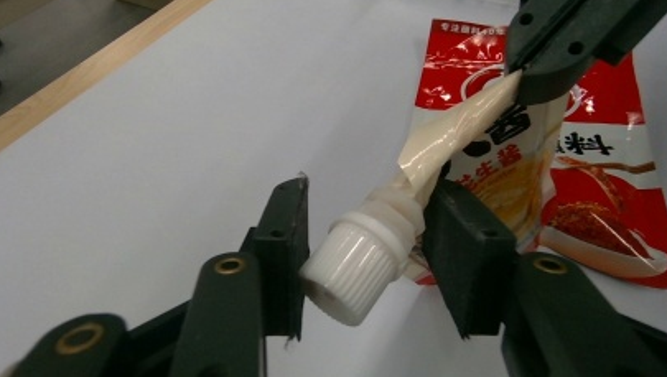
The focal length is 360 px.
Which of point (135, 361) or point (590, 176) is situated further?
point (590, 176)

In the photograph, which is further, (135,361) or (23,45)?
(23,45)

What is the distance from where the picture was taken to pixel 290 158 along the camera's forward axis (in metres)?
0.271

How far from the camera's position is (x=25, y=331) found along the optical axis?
211 mm

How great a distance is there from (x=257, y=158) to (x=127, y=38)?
0.297m

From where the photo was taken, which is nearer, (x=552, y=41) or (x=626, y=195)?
(x=552, y=41)

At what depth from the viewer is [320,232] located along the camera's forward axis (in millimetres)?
233

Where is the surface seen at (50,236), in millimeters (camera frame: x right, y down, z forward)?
(-201, 34, 249)

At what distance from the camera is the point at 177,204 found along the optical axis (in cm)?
25.5

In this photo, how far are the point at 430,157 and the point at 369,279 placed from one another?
0.031 meters

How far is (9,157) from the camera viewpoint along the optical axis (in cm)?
30.0

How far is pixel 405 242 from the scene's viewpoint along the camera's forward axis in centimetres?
8.7

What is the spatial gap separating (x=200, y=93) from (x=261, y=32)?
0.341 ft

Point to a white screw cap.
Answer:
(353,265)

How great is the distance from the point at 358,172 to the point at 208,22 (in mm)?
275

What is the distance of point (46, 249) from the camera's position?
243 mm

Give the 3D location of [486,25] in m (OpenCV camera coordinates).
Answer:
(0.136, -0.146, 0.317)

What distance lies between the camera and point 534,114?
0.367 ft
